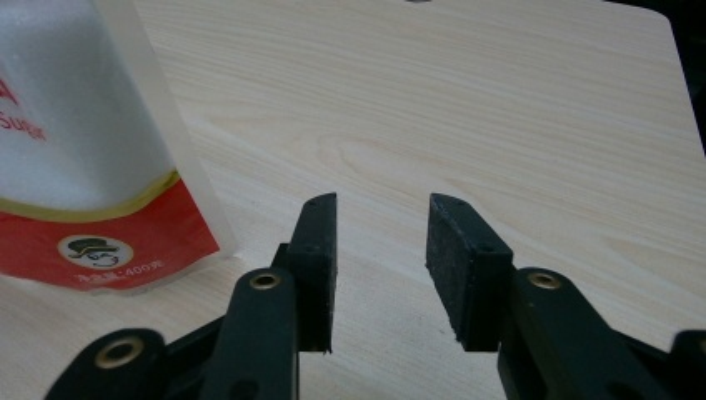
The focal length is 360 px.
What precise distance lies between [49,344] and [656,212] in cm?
30.0

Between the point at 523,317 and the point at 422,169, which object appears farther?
the point at 422,169

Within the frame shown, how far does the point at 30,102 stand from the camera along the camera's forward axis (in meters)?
0.086

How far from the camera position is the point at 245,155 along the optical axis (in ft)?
0.718

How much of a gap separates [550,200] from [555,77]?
136mm

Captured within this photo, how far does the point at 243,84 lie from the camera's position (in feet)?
0.879

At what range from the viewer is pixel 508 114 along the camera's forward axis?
0.252m

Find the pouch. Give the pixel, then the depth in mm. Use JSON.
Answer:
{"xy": [84, 142], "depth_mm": 97}

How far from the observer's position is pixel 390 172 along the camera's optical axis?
21.3 cm

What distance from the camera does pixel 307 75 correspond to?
10.89 inches

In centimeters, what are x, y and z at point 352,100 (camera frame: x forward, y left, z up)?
(25.7, 0.0, 7.0)

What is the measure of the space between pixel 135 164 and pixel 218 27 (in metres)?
0.266

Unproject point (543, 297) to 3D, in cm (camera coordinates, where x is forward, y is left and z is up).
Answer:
(6.5, -3.5, -1.8)

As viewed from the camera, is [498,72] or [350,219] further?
[498,72]

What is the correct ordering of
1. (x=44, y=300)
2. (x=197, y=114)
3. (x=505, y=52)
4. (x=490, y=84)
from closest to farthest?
(x=44, y=300)
(x=197, y=114)
(x=490, y=84)
(x=505, y=52)

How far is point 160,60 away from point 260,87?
0.092m

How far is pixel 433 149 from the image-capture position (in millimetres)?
227

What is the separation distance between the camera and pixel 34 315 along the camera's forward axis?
152mm
